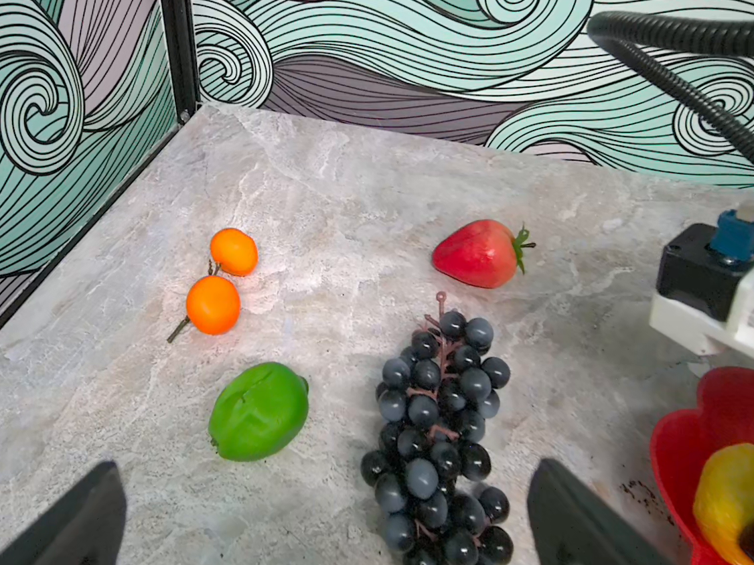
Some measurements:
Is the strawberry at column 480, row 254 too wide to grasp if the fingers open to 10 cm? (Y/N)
N
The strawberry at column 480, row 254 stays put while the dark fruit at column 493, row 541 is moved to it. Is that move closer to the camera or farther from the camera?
Farther
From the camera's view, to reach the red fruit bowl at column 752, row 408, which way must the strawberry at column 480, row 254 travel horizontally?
Right
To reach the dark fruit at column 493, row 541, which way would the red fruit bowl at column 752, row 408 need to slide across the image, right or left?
Left
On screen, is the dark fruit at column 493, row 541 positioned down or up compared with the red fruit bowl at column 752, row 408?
Down
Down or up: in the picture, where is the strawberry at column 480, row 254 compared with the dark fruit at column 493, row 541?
Up
